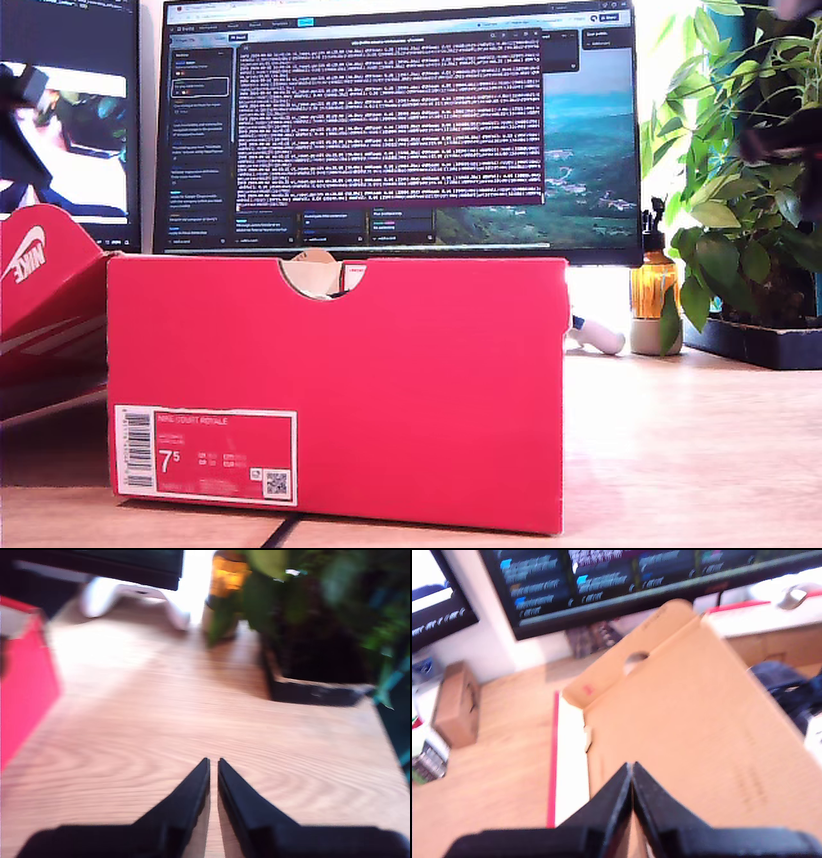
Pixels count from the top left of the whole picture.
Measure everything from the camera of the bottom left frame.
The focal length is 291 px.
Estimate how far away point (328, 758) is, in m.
0.325
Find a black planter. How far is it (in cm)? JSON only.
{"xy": [313, 688], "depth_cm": 34.3}
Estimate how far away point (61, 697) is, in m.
0.332
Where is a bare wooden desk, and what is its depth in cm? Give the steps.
Location: (160, 723)
Endpoints: (37, 729), (382, 727)
Apparent size = √((382 − 37)² + (729 − 727)²) = 345 px
Actual size ≈ 39.8 cm
Depth = focal length × actual size ÷ apparent size = 291 × 39.8 ÷ 345 = 33.6 cm
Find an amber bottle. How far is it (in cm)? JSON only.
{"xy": [231, 572], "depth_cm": 35.9}
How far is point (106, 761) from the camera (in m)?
0.288
